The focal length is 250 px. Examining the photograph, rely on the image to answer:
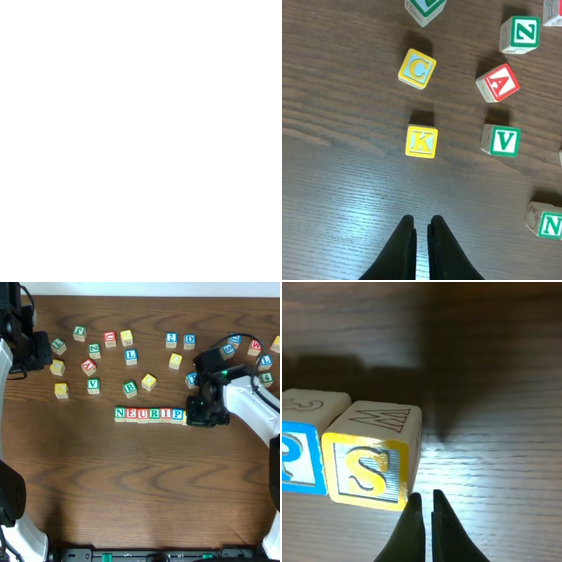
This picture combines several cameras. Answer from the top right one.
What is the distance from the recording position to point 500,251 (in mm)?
311

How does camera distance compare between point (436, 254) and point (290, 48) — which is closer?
point (436, 254)

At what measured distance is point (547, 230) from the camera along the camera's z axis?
28.1 cm

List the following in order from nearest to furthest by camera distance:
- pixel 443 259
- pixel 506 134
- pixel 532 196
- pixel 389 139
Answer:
1. pixel 443 259
2. pixel 506 134
3. pixel 389 139
4. pixel 532 196

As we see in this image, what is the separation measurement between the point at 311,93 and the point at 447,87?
5.85 inches

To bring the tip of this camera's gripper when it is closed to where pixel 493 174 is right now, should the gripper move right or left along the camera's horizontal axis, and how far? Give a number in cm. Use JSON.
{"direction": "right", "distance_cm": 8.5}

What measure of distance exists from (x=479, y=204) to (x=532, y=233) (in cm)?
8.0

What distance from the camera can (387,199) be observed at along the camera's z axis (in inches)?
11.45

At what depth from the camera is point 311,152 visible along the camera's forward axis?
0.910 ft

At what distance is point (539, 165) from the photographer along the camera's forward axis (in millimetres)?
301

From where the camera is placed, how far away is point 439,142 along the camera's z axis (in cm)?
28.7

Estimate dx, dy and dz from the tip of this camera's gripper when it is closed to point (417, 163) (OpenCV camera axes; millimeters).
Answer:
(-3, -7, 193)

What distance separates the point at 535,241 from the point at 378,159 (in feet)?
0.72

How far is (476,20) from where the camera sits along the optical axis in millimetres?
274

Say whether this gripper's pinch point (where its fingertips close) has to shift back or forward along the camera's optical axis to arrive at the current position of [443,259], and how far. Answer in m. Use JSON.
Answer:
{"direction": "back", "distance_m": 0.033}

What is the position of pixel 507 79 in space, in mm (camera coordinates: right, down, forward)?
(86, -61, 255)

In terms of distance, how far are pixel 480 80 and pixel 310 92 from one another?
0.18 meters

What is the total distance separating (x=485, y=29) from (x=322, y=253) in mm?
314

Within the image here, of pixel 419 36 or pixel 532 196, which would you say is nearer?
pixel 419 36

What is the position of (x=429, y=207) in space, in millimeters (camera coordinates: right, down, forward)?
(9, 79, 296)

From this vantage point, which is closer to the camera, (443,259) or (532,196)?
(443,259)

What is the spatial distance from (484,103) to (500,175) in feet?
0.28

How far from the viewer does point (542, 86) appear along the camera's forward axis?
289 millimetres

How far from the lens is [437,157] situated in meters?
0.29

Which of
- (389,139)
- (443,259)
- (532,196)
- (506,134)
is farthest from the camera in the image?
(532,196)

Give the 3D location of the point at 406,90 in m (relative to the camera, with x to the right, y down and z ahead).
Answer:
(-0.018, -0.054, 0.277)

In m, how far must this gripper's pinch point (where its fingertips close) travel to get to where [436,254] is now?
0.03
